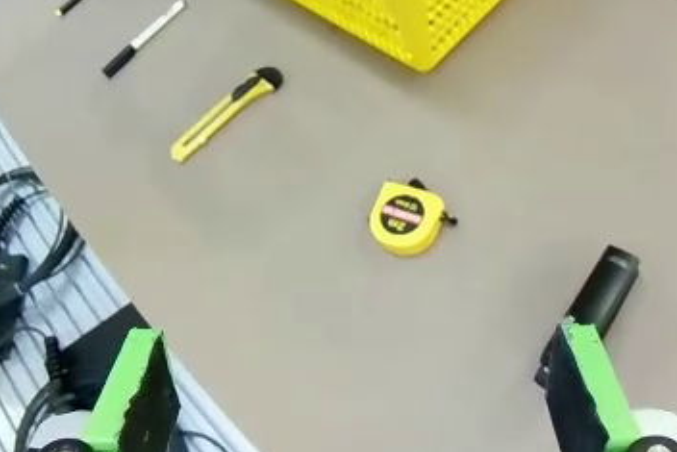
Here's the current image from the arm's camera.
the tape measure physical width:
6.5 centimetres
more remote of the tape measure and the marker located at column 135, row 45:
The marker
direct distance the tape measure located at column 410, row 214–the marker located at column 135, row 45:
44.0 centimetres
